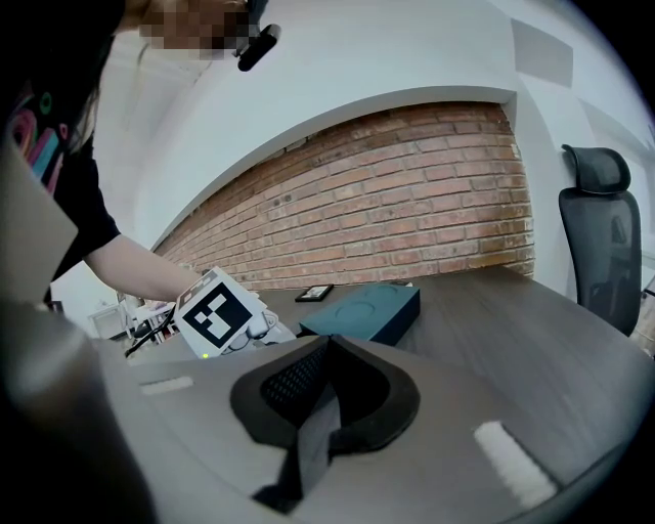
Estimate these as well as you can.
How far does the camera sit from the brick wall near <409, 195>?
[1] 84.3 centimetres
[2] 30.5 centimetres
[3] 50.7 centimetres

[3]

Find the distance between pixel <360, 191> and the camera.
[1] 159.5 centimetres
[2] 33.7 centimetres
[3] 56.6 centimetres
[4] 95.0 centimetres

[3]

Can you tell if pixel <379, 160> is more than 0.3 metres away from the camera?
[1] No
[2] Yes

[2]

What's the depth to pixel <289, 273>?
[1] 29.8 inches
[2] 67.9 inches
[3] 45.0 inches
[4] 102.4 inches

[1]

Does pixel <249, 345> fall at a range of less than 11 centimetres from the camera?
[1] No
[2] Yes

[1]

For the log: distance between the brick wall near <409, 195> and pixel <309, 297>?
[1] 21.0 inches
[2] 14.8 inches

[1]

